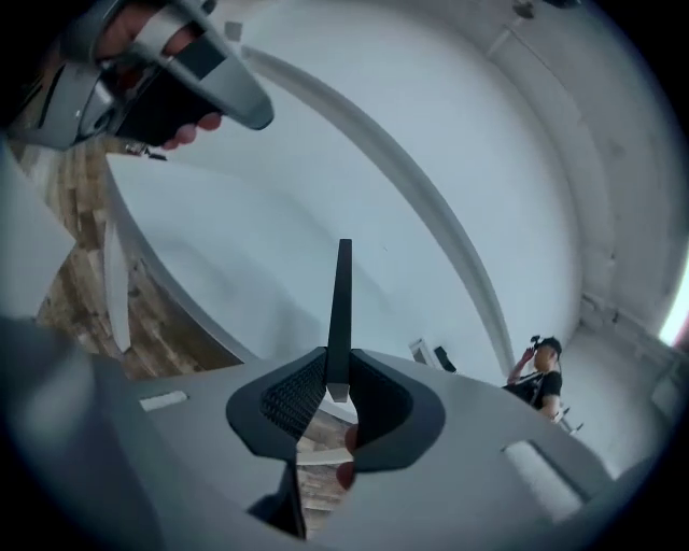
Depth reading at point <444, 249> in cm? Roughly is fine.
Around 107 cm.
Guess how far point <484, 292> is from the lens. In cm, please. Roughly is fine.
Around 113 cm.
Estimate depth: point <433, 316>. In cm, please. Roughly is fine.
Around 121 cm.
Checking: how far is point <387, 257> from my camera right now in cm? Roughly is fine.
Around 111 cm.
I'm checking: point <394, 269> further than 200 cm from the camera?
Nope.
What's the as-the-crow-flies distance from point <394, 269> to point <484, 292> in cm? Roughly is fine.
Around 86 cm.
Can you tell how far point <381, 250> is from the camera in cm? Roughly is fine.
Around 110 cm.
